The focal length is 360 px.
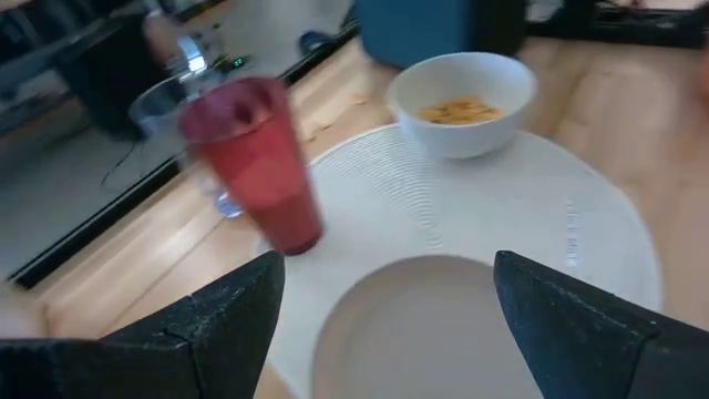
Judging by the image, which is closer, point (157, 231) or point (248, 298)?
point (248, 298)

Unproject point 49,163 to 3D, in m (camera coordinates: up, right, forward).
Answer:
(0.259, -2.034, 2.339)

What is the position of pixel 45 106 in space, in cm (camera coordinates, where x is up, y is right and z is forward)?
(71.2, -231.9, 263.9)

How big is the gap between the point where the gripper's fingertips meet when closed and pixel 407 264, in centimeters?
21.1

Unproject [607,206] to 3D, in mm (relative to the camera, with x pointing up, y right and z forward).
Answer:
(-4, 229, 325)

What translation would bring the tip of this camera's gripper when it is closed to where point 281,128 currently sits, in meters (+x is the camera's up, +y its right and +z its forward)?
(0.073, -0.065, 0.152)

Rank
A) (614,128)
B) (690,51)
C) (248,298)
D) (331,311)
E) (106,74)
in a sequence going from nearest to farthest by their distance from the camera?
1. (248,298)
2. (331,311)
3. (614,128)
4. (690,51)
5. (106,74)

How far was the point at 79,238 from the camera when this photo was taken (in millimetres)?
426

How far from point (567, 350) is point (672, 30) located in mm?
596

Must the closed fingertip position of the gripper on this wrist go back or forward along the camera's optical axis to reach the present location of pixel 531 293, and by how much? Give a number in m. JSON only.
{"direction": "back", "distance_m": 0.023}

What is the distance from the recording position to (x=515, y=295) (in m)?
0.093

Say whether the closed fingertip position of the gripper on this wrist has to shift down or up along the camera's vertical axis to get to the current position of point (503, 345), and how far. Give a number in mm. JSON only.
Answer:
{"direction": "down", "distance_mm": 84}

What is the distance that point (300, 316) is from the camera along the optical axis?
31.3 centimetres

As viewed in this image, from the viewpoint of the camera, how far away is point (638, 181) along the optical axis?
341 mm

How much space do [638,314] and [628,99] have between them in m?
0.472

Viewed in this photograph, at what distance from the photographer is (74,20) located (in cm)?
237.2

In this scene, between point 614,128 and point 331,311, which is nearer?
point 331,311

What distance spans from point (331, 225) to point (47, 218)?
228.4 centimetres

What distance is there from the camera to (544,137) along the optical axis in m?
0.405

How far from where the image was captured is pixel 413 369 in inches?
10.24

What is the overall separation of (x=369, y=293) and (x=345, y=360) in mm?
58

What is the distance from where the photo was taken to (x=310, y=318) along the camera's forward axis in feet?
1.014

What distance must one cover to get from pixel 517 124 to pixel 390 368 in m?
0.258

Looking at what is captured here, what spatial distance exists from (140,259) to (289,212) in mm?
211

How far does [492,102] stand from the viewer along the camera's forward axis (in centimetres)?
42.3

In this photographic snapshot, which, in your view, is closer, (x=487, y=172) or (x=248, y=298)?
(x=248, y=298)

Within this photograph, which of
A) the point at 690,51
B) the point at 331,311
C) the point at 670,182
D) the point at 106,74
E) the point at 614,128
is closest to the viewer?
the point at 331,311
